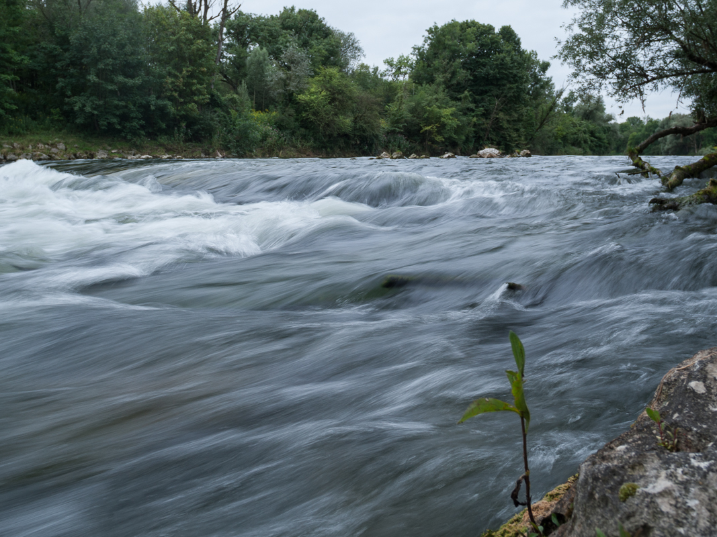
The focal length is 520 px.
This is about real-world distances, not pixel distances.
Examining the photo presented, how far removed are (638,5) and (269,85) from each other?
2992 cm

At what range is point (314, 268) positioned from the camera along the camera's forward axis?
17.9 ft

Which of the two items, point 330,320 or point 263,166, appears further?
point 263,166

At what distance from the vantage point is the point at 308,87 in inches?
1452

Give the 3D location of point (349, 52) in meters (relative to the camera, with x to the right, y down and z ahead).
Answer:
(-0.95, -22.80, 54.54)

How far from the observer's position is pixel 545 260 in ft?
16.8

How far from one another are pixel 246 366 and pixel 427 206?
6.80 meters

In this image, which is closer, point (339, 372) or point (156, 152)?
point (339, 372)

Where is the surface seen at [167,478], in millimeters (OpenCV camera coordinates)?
(-747, 823, 1998)

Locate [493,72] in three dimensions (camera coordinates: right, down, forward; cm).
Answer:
(1210, -1761, 4713)

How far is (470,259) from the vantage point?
17.8 feet

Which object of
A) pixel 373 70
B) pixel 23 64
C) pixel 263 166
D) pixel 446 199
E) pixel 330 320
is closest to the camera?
pixel 330 320

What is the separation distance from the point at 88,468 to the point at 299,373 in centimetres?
123

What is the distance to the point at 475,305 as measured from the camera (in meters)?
4.12

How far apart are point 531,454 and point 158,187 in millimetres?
11924

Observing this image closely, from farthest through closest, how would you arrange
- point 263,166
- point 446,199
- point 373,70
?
1. point 373,70
2. point 263,166
3. point 446,199

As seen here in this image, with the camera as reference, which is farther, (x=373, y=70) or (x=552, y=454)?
(x=373, y=70)

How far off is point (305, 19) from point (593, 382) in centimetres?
5531

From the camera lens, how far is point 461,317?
382 cm

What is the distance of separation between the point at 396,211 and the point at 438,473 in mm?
7207

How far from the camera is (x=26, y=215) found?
8716 millimetres

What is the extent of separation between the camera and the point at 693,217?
21.0 feet

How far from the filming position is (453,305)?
4140 millimetres
